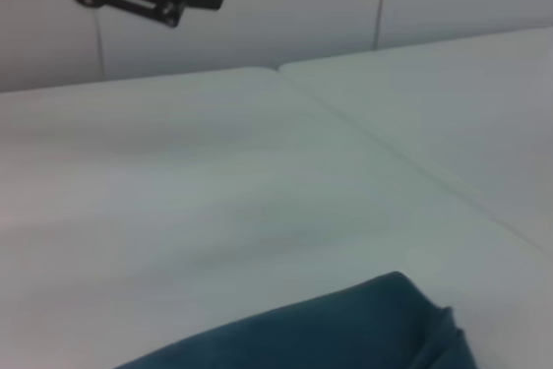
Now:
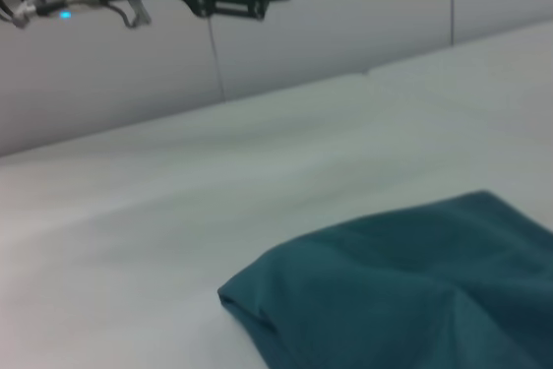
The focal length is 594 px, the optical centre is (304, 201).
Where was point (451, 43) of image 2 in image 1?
[375, 46]
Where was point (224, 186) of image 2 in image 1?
[77, 214]
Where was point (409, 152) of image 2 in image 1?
[317, 193]
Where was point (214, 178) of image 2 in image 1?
[65, 199]
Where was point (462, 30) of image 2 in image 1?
[388, 33]
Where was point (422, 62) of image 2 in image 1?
[342, 66]
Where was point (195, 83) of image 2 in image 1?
[68, 51]
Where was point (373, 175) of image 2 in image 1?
[271, 224]
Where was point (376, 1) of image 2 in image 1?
out of view
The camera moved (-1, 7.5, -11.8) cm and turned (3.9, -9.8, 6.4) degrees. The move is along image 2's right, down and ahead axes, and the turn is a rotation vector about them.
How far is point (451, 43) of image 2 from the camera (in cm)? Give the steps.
In image 1: (375, 46)
Lens distortion: small
Without the rotation = (375, 46) rotated by (-3.9, 9.8, -6.4) degrees = (463, 71)
Parallax in y = 71 − 43 = 28 px
Pixels from centre = 71 − 201 = -130 px
Depth = (focal length × move down − pixels from centre × move ahead) ÷ parallax = (594 × 7.5 − (-130) × (-11.8)) ÷ 28 = (4455 − 1534) ÷ 28 = 2921 ÷ 28 = 104.3 cm
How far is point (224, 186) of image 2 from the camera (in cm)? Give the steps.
In image 1: (77, 214)
Lens distortion: small
Without the rotation = (77, 214) rotated by (-3.9, 9.8, -6.4) degrees = (191, 272)
Parallax in y = 272 − 186 = 86 px
Pixels from centre = 272 − 201 = 71 px
Depth = (focal length × move down − pixels from centre × move ahead) ÷ parallax = (594 × 7.5 − 71 × (-11.8)) ÷ 86 = (4455 − (-837.8)) ÷ 86 = 5292.8 ÷ 86 = 61.5 cm
